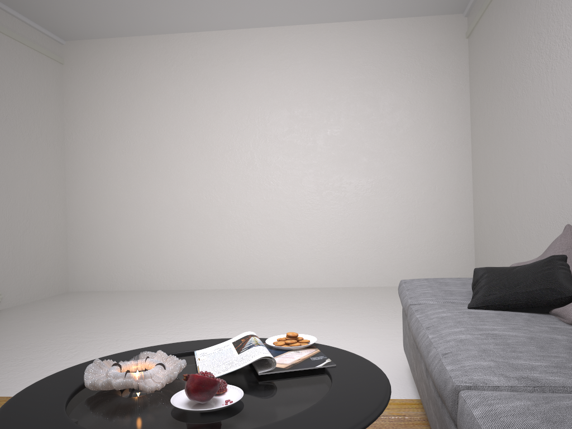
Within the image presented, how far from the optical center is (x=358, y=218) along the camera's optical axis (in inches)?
235

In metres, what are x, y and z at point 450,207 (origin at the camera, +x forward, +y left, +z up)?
(5.87, -1.72, 0.09)

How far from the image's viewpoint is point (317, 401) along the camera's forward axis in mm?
1140

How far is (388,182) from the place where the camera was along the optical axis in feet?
19.5

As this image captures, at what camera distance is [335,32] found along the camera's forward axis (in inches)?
237

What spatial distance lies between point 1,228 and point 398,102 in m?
4.60

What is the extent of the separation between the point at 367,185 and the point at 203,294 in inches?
91.8

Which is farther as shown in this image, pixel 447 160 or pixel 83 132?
pixel 83 132

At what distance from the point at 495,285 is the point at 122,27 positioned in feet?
18.2

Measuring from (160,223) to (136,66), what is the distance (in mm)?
2003

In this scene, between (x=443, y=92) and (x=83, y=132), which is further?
(x=83, y=132)

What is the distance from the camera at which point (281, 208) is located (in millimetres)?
6074

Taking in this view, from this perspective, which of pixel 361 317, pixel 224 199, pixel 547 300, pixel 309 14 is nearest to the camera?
pixel 547 300

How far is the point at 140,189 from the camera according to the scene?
625 cm

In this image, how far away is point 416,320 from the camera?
2.05 metres

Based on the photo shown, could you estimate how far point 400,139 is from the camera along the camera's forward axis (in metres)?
5.93

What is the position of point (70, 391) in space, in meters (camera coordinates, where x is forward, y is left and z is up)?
(1.24, 0.59, -0.44)

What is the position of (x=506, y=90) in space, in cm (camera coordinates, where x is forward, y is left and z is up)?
(446, -181, 113)

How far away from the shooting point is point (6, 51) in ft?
17.5

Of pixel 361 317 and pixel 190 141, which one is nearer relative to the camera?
pixel 361 317

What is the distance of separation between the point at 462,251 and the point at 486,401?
16.3ft

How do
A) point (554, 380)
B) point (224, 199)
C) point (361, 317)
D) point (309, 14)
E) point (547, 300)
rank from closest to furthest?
point (554, 380), point (547, 300), point (361, 317), point (309, 14), point (224, 199)

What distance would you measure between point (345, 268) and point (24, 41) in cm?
451
